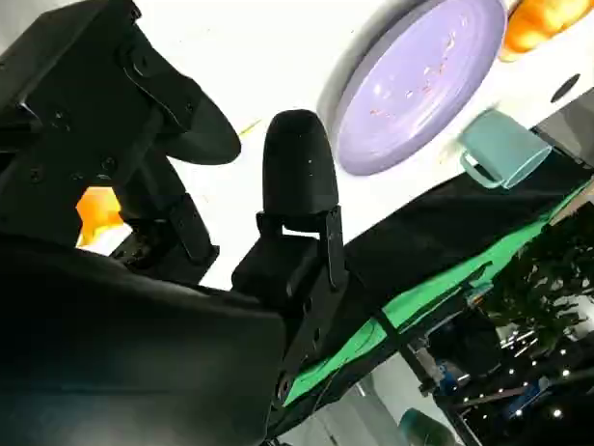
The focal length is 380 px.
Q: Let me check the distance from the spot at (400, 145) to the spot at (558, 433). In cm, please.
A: 586.7 cm
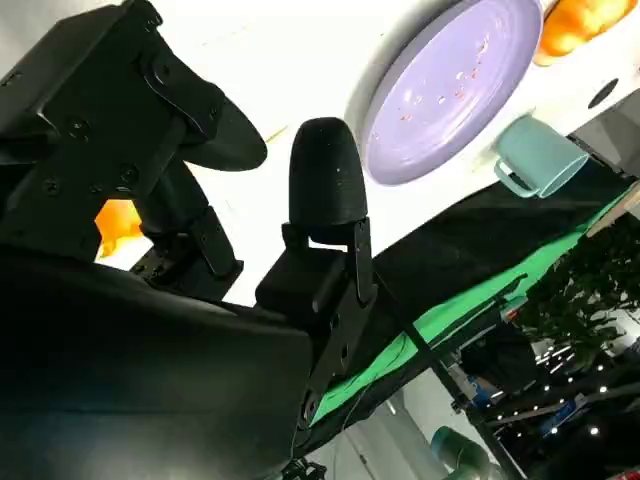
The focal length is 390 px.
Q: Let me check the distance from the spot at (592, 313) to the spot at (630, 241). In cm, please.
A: 64.2 cm
